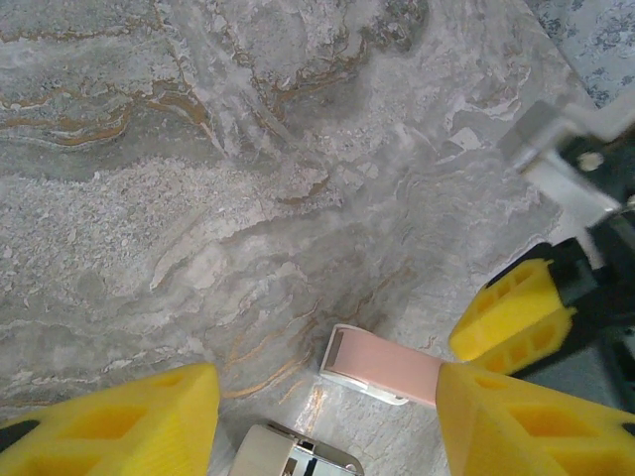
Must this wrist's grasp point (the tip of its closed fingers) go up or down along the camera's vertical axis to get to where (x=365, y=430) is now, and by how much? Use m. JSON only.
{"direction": "down", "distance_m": 0.072}

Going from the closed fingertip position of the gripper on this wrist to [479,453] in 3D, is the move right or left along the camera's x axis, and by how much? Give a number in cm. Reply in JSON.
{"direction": "right", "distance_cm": 2.7}

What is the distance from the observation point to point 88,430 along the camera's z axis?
0.07m

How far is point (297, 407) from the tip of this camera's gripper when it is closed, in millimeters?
120

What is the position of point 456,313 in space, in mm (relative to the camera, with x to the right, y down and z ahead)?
(94, 52, 270)

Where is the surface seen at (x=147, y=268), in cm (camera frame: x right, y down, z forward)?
(-8.1, 1.4, 17.9)

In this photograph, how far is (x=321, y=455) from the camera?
18.5 cm

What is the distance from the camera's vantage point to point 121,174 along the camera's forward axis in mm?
181

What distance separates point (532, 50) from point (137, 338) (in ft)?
1.48

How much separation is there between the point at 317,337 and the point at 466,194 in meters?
0.17

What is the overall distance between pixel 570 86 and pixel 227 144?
413 mm

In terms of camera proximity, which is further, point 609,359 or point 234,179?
point 234,179

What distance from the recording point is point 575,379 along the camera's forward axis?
13.1 cm

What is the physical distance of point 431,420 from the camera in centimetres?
24.0

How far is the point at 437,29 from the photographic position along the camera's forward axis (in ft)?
1.08

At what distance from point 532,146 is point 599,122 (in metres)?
0.02

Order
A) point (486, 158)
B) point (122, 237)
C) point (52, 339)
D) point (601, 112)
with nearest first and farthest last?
point (601, 112) → point (52, 339) → point (122, 237) → point (486, 158)

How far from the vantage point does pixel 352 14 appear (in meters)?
0.28

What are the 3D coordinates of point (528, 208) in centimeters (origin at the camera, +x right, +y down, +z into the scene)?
(18.1, -2.6, 34.0)

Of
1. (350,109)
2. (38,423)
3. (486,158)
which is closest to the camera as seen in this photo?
(38,423)

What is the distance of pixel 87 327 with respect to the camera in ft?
0.53

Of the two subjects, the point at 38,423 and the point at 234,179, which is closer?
the point at 38,423

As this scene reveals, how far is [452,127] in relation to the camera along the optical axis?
0.31 meters

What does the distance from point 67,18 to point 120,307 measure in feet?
0.46

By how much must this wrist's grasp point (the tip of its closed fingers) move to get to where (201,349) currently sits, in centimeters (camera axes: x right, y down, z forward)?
(-5.8, 1.7, 9.0)

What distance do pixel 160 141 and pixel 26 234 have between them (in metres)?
0.07

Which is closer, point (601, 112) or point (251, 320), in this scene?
point (601, 112)
